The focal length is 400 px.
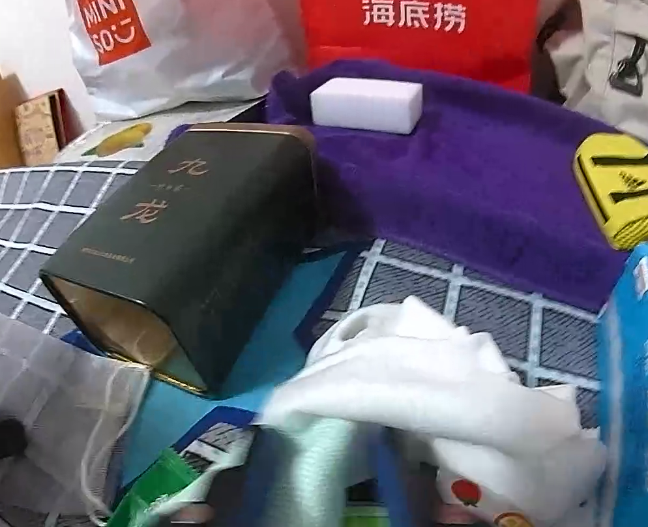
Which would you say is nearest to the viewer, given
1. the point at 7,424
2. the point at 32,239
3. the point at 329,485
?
the point at 329,485

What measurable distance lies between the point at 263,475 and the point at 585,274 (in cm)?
16.5

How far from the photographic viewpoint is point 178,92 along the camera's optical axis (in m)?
0.370

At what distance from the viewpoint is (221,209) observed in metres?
0.146

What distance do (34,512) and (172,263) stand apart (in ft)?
0.414

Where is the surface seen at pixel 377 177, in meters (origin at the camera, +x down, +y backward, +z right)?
(-0.043, -0.195, 0.026)

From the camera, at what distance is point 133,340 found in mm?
143

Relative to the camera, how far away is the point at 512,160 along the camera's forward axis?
271 millimetres

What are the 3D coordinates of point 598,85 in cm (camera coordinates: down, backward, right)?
(-17.4, -27.6, 24.3)

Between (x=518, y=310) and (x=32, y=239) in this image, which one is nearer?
(x=518, y=310)

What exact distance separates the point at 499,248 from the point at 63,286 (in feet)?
0.631

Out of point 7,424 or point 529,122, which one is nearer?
point 7,424

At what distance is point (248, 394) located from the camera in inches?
6.04

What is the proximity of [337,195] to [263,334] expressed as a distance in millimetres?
80

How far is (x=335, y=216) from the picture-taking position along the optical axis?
0.213 m

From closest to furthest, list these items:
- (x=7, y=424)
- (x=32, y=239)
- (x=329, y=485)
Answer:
(x=329, y=485) < (x=7, y=424) < (x=32, y=239)

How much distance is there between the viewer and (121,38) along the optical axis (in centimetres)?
31.6

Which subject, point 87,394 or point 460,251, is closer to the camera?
point 87,394

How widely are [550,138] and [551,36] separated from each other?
14.2 centimetres

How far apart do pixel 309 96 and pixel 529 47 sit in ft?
0.682

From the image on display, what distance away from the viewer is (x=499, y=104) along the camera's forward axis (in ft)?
1.030

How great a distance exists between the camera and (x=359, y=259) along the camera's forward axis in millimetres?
202

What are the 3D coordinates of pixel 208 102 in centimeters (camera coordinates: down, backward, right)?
(-18.2, -40.7, -12.4)
